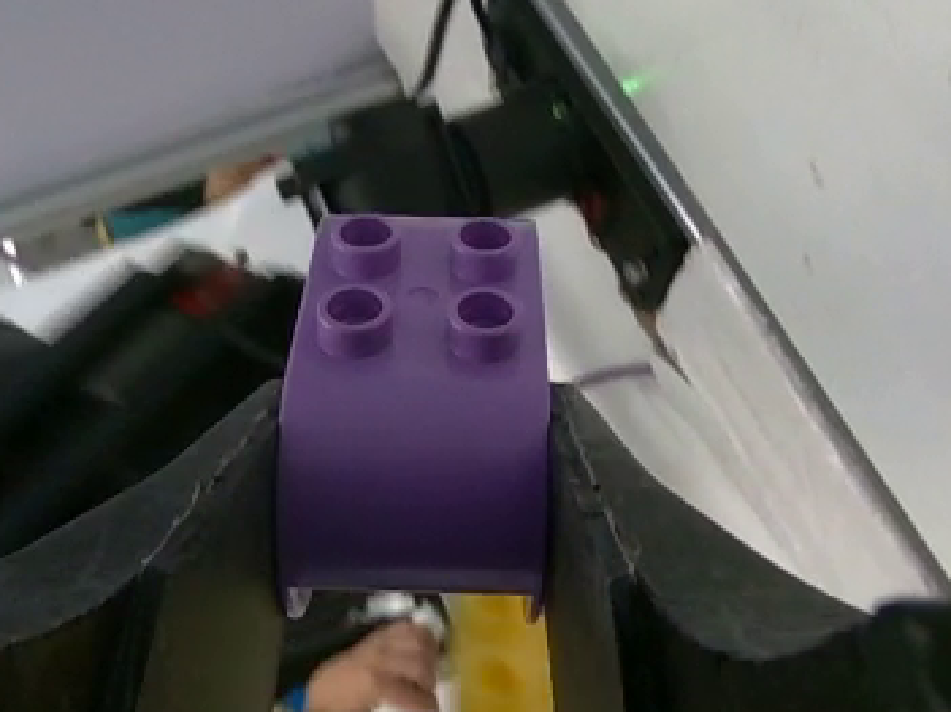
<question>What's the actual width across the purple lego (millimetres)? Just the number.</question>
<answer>31</answer>
